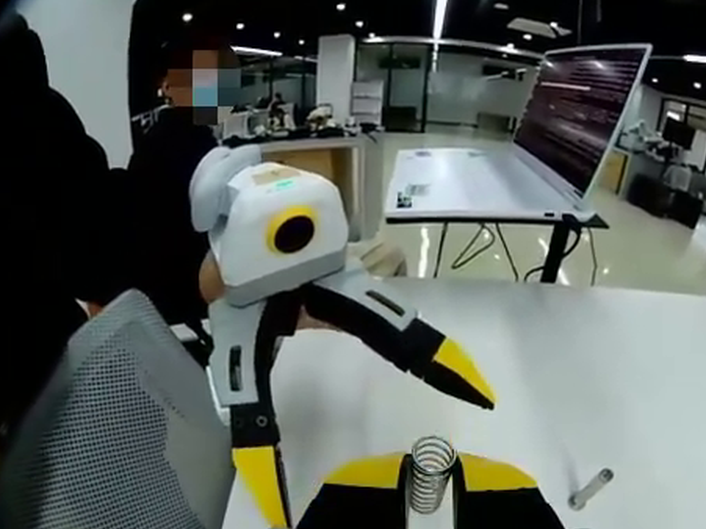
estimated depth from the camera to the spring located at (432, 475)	9.8 cm
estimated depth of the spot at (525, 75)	475.7 cm
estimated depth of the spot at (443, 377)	17.5 cm
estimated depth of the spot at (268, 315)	18.7 cm
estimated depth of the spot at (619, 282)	183.6 cm
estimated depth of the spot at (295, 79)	562.9 cm
